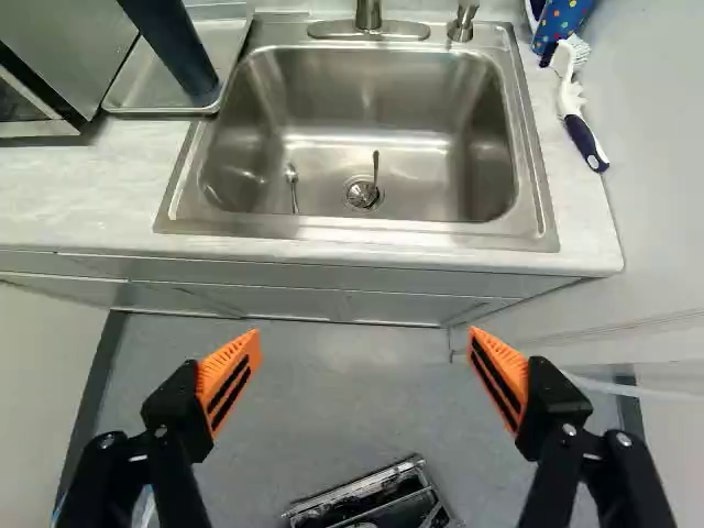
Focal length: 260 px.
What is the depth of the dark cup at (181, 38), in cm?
43.3
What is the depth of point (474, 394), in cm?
112.2
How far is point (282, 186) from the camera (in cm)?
67.9
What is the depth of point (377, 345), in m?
1.19
